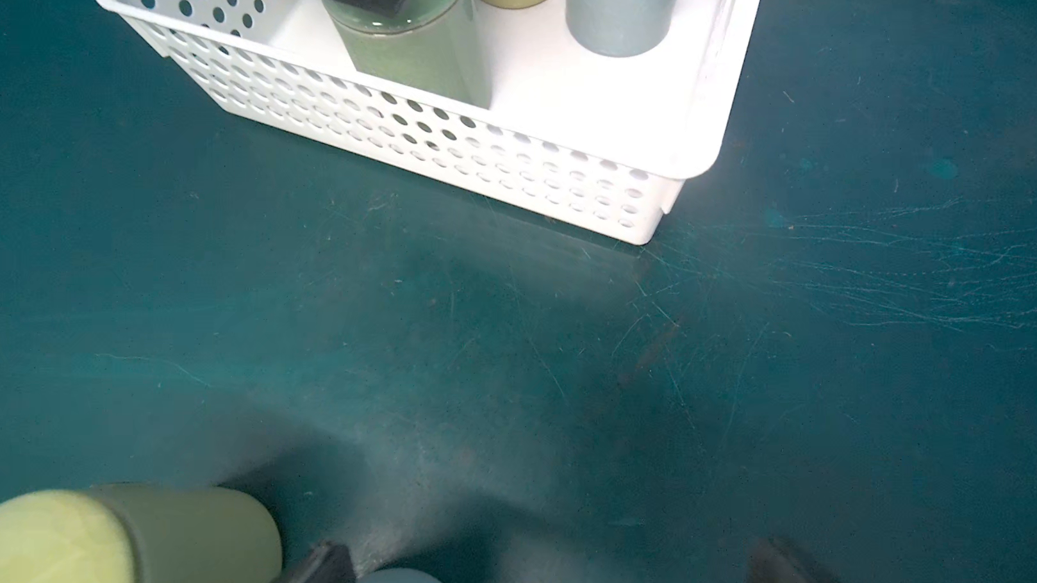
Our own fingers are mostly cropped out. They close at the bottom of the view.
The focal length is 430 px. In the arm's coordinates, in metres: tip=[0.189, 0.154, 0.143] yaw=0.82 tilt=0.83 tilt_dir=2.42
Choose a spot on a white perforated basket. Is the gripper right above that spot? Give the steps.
White perforated basket: pixel (574, 154)
Spot straight below the gripper: (551, 540)
Gap right in the image ≈ 0.011 m
Gap up in the image ≈ 0.167 m
Image right, in the arm's axes = (cos(yaw), sin(yaw)) = (cos(0.82), sin(0.82)) = (0.682, 0.731)
Image up, in the arm's axes = (-sin(yaw), cos(yaw)) = (-0.731, 0.682)
Move = gap right * image right + gap up * image up = 0.011 * (0.682, 0.731) + 0.167 * (-0.731, 0.682) = (-0.115, 0.122) m
Goal = tip + move = (0.189, 0.154) + (-0.115, 0.122) = (0.074, 0.276) m
Distance to move = sqrt((-0.115)^2 + 0.122^2) = 0.168 m
Lined up (within 0.02 m)? 0.168 >= 0.02, so no
